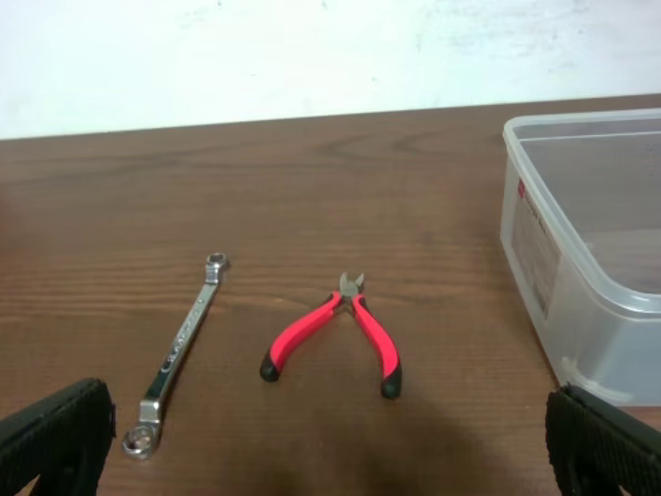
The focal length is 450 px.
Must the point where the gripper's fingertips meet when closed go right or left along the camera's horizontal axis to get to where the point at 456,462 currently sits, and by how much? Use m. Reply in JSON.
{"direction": "right", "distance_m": 0.068}

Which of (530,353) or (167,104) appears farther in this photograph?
(167,104)

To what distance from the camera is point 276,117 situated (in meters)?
0.606

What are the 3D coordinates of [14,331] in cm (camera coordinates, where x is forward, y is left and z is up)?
(33.7, 24.1, -6.4)

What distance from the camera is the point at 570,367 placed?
0.251 meters

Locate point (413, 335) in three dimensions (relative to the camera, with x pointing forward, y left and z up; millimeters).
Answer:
(306, -57, -60)

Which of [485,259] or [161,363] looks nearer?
[161,363]

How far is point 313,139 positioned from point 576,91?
35.6cm

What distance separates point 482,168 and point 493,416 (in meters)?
0.285

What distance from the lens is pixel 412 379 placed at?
0.279m

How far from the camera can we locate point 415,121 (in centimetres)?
56.7

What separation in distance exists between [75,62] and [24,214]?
217 millimetres

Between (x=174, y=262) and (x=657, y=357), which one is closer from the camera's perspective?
(x=657, y=357)

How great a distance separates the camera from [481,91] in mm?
585

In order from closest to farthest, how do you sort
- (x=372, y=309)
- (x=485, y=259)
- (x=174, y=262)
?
(x=372, y=309)
(x=485, y=259)
(x=174, y=262)

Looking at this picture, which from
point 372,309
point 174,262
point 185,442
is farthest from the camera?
point 174,262

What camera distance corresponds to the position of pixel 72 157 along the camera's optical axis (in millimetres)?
566

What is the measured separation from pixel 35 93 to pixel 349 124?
41.7cm

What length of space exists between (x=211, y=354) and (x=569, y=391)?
0.256m

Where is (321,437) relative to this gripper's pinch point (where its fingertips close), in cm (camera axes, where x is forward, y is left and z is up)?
(15.8, 0.4, -7.4)

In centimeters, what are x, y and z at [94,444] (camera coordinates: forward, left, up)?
(8.9, 4.8, -4.0)

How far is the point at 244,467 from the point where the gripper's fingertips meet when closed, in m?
0.178

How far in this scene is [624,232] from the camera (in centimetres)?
36.9

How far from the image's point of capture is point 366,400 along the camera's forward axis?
270 mm

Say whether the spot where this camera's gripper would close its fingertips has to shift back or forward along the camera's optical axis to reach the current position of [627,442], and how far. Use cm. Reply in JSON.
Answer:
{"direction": "back", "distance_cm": 2.5}

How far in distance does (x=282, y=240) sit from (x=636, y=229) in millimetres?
300

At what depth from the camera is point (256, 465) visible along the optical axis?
9.61 inches
